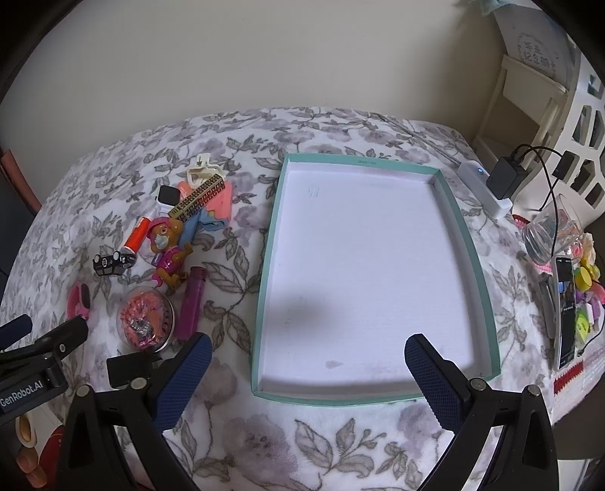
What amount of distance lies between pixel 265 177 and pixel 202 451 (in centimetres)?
34.6

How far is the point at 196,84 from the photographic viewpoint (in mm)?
393

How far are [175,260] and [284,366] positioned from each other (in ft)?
0.504

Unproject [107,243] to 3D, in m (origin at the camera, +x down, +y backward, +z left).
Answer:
(-0.036, -0.267, 0.314)

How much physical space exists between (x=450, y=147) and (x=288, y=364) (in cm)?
51.2

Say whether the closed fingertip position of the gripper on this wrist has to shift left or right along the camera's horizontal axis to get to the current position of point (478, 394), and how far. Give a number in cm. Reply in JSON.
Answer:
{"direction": "right", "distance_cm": 5.7}

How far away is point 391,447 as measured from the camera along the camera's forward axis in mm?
150

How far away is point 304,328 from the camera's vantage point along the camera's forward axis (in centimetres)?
21.0

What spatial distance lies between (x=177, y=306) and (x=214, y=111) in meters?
0.500

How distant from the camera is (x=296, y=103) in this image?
0.447 meters

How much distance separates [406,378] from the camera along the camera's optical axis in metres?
0.183

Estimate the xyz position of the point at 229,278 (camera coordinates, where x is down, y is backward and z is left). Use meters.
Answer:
(0.013, -0.239, 0.082)

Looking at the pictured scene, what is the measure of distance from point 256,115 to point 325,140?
19.5 cm

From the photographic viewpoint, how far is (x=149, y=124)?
45.9 cm

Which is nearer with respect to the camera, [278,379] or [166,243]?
[278,379]

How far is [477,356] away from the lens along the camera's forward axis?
0.186m

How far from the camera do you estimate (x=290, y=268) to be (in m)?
0.240

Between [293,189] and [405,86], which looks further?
[405,86]

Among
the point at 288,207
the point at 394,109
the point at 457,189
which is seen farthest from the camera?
the point at 394,109

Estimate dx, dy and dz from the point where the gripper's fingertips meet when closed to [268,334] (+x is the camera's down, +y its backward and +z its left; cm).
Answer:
(2.6, -7.7, 3.6)

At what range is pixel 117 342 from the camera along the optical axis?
0.196 m

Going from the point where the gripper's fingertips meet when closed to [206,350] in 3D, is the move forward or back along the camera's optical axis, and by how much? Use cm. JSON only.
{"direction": "back", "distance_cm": 3.2}

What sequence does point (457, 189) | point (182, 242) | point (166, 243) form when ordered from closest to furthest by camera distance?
1. point (166, 243)
2. point (182, 242)
3. point (457, 189)

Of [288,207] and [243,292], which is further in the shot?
[288,207]

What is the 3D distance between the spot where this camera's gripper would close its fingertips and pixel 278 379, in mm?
88

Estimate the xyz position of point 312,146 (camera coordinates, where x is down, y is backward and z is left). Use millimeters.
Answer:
(-201, -356, -10)

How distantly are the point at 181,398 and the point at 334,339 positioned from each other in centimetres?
15.4
